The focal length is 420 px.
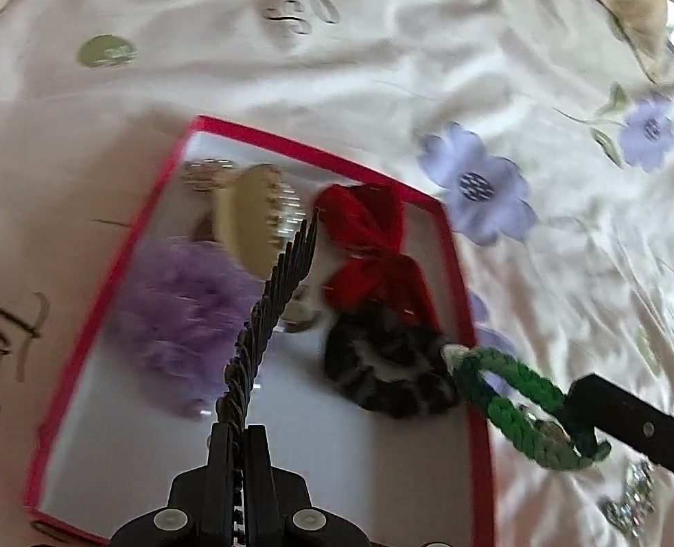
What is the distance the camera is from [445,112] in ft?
1.531

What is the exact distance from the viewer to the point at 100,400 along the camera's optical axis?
0.523 ft

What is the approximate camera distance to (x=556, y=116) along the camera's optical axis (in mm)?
552

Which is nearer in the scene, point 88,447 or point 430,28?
point 88,447

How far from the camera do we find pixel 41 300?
176mm

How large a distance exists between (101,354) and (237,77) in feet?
0.946

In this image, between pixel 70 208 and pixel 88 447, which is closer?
pixel 88 447

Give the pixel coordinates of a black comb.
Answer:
[275,290]

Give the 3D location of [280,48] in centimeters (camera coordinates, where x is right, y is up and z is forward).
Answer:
(-4.6, 23.8, 40.1)

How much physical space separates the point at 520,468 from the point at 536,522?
0.133 ft

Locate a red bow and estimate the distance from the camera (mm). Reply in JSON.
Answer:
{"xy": [363, 241], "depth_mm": 285}

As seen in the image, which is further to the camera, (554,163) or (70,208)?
(554,163)

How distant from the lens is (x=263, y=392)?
0.200m

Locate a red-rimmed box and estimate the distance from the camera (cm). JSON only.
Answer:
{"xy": [323, 459], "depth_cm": 19.2}

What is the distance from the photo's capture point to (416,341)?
0.791 ft

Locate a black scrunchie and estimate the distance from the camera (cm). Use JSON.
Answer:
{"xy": [386, 371], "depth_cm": 22.9}

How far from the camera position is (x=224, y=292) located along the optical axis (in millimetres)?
193

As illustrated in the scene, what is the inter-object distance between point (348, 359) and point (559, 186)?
18.12 inches

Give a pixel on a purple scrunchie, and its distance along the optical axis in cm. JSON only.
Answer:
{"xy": [179, 318], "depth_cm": 17.8}

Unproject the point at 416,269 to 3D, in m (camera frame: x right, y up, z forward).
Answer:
(0.053, 0.004, 0.279)

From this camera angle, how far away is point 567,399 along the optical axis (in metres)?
0.157

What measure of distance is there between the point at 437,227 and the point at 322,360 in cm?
17.5
